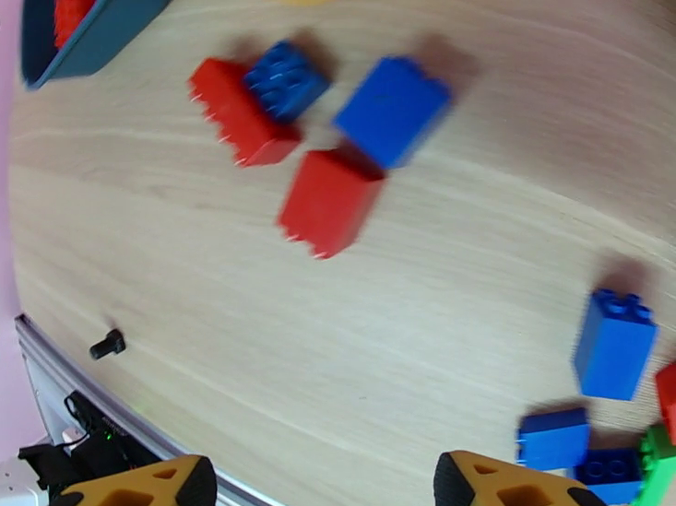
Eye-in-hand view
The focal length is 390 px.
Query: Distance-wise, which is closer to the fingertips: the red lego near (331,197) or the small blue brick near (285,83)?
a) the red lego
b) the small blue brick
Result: a)
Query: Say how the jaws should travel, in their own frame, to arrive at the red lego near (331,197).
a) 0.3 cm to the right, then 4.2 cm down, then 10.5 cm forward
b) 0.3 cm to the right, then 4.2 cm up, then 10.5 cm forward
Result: b)
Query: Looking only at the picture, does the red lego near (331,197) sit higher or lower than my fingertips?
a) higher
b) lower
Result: a)
